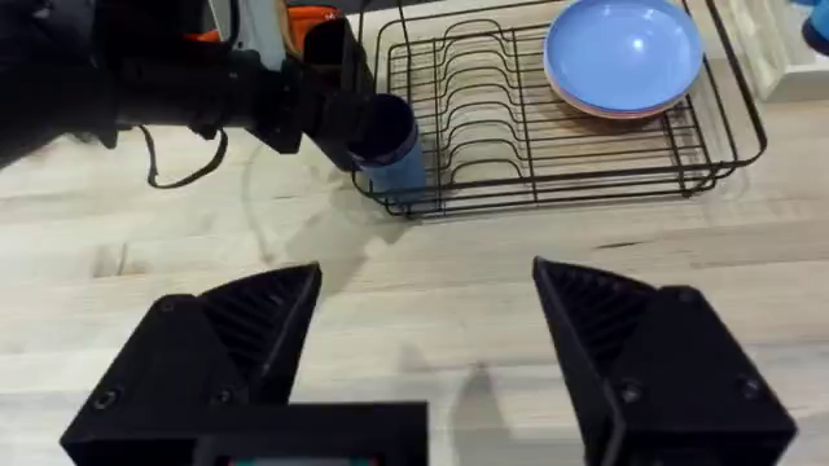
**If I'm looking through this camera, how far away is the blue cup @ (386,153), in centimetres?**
About 45.7 cm from the camera.

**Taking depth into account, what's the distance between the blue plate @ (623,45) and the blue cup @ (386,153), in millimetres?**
Roughly 344 mm in a straight line.

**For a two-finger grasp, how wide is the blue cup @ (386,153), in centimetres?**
6.7 cm

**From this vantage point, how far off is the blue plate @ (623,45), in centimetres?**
I'd estimate 58.1 cm.

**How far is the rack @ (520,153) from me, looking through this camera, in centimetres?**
It's about 58.0 cm away.

